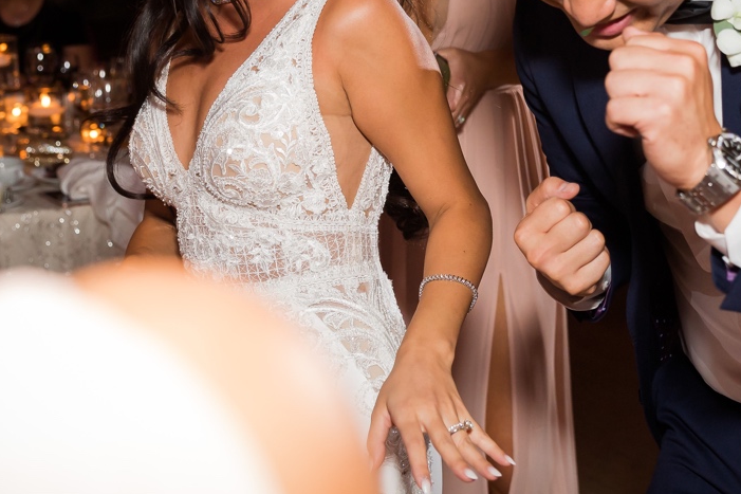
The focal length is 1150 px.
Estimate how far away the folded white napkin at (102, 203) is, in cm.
333.8
